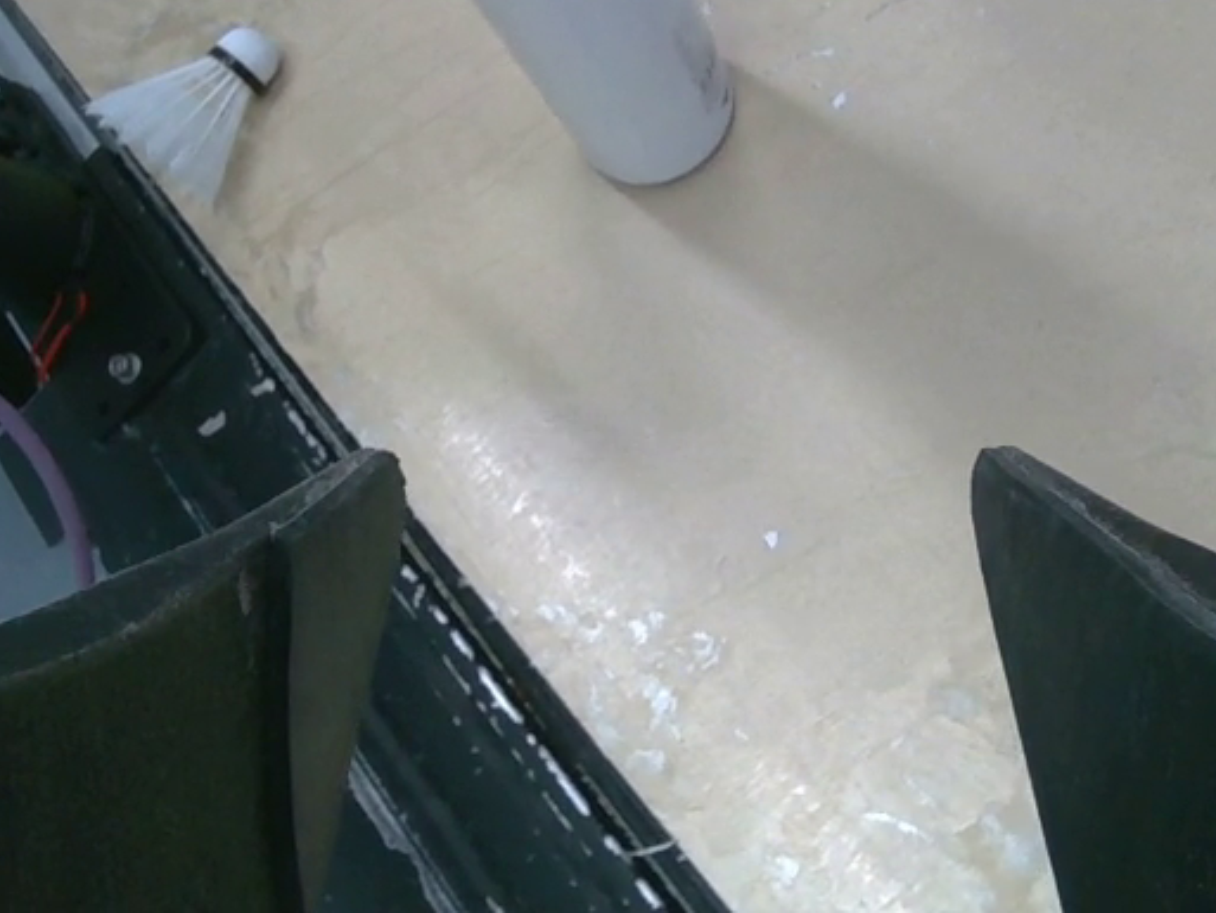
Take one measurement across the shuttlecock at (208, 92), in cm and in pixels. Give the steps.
Actual size ~ 7.9 cm
Endpoints: (143, 161), (265, 35)
Apparent size = sqrt((265 - 143)**2 + (161 - 35)**2) = 175 px
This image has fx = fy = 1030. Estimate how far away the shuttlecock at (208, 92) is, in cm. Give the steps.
Depth = focal length * actual size / apparent size = 1030 * 7.9 / 175 = 46.5 cm
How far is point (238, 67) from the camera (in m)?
0.46
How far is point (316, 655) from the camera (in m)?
0.12
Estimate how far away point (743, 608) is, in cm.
36.1
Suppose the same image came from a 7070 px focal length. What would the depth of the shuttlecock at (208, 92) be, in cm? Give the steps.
Depth = focal length * actual size / apparent size = 7070 * 7.9 / 175 = 319.2 cm
